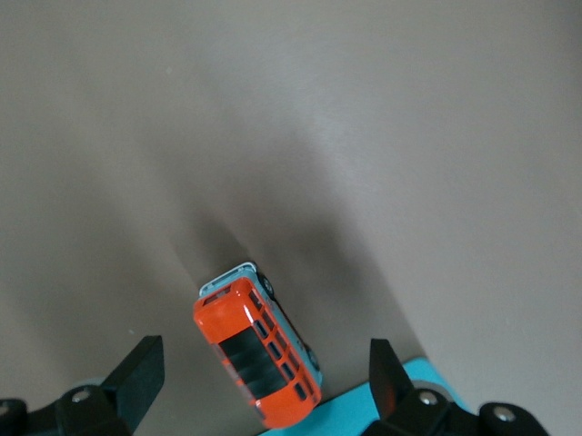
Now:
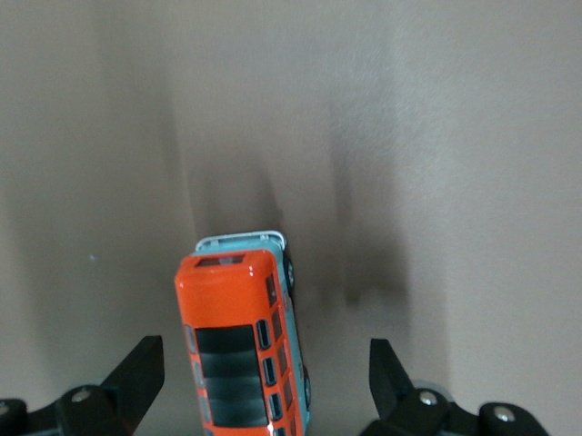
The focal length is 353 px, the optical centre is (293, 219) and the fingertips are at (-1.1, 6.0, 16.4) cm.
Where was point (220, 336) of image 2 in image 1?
[234, 341]
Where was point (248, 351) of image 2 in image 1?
[255, 342]
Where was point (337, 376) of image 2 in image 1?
[329, 340]
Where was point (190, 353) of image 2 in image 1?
[221, 360]
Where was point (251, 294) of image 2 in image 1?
[243, 308]
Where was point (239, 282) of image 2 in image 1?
[233, 303]
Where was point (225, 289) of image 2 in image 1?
[226, 311]
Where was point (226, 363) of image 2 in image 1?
[246, 356]
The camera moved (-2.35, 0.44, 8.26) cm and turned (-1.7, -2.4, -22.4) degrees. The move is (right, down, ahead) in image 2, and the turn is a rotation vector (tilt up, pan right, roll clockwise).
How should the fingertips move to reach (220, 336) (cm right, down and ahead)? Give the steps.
In image 1: (234, 341)
Lens distortion: small
Without the rotation = (234, 341) rotated by (1.7, 2.4, 22.4) degrees = (210, 300)
Disparity in y = 300 - 336 = -36 px
Pixels from centre = 300 - 219 = 81 px
Depth = (focal length · move down - pixels from centre · move ahead) / disparity = (353 · 0.44 - 81 · 8.26) / (-36) = (155.32 - 669.06) / (-36) = -513.74 / (-36) = 14.3 cm
Right of the camera = (x - centre x) · depth / focal length = (220 - 293) · 14.3 / 353 = -3.0 cm
Down from the camera = (y - centre y) · depth / focal length = (336 - 219) · 14.3 / 353 = 4.7 cm
Offset = (right, down, depth) - fingertips = (-3.0, 4.7, 14.3) - (-1.1, 6.0, 16.4) = (-1.9, -1.3, -2.1) cm
Between the fingers? maybe
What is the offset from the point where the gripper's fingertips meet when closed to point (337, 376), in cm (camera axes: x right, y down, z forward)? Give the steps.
In image 1: (329, 340)
Lens distortion: small
Without the rotation = (329, 340) rotated by (1.7, 2.4, 22.4) degrees = (297, 336)
Disparity in x = 297 - 337 = -40 px
Pixels from centre = 297 - 293 = 4 px
Depth = (focal length · move right - pixels from centre · move ahead) / disparity = (353 · (-2.35) - 4 · 8.26) / (-40) = (-829.55 - 33.04) / (-40) = -862.59 / (-40) = 21.6 cm
Right of the camera = (x - centre x) · depth / focal length = (337 - 293) · 21.6 / 353 = 2.7 cm
Down from the camera = (y - centre y) · depth / focal length = (376 - 219) · 21.6 / 353 = 9.6 cm
Offset = (right, down, depth) - fingertips = (2.7, 9.6, 21.6) - (-1.1, 6.0, 16.4) = (3.8, 3.6, 5.2) cm
Between the fingers? no
